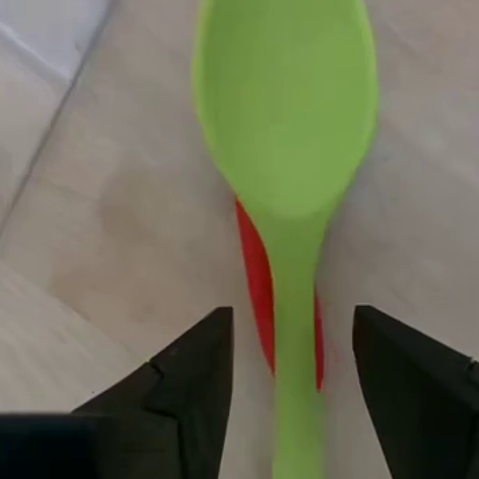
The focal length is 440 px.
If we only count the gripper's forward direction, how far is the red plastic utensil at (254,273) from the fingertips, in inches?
0.4
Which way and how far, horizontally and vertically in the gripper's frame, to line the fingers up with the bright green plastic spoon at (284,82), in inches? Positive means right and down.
-0.1, -2.2
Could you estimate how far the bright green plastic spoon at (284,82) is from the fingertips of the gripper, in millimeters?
58
